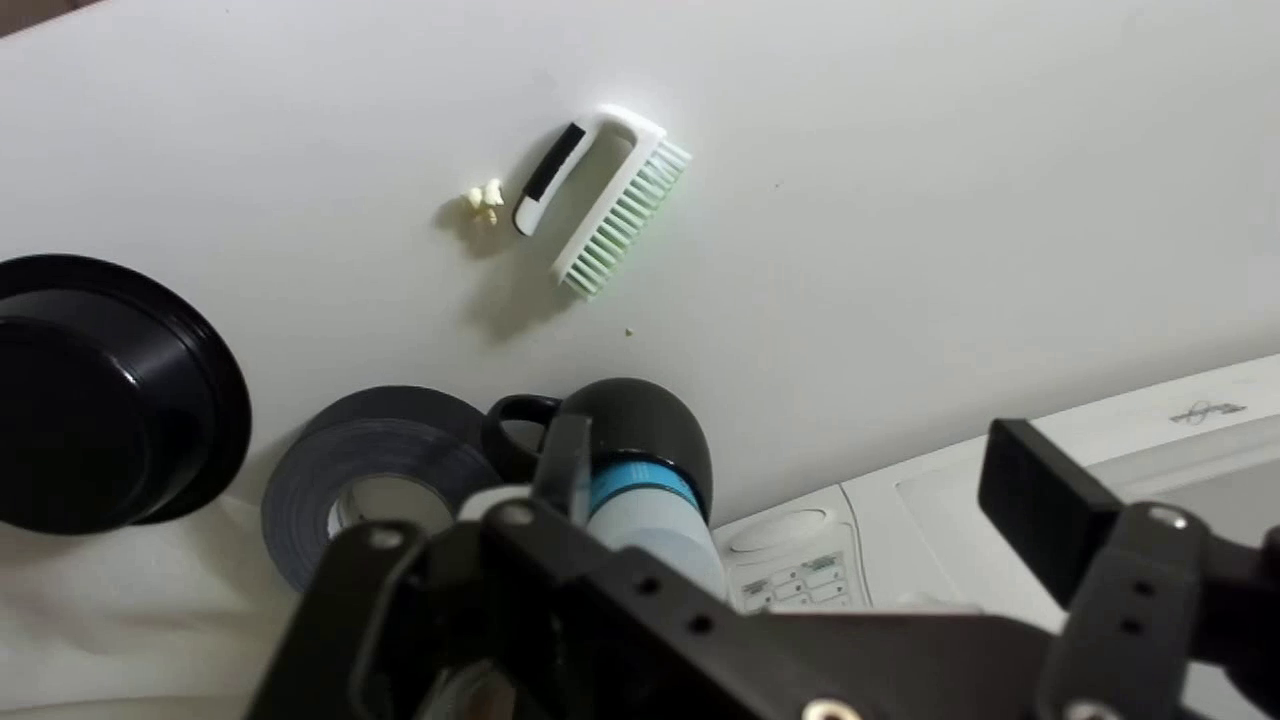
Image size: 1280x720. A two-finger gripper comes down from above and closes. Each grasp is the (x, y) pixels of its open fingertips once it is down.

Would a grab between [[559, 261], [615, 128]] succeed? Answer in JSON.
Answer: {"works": false, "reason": "too_narrow"}

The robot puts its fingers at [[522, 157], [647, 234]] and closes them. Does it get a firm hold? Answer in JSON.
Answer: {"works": true}

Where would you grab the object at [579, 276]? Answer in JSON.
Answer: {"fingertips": [[527, 146], [651, 234]]}

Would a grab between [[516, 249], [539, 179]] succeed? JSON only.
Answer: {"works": false, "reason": "misses"}

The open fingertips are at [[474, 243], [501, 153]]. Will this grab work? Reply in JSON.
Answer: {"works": true}

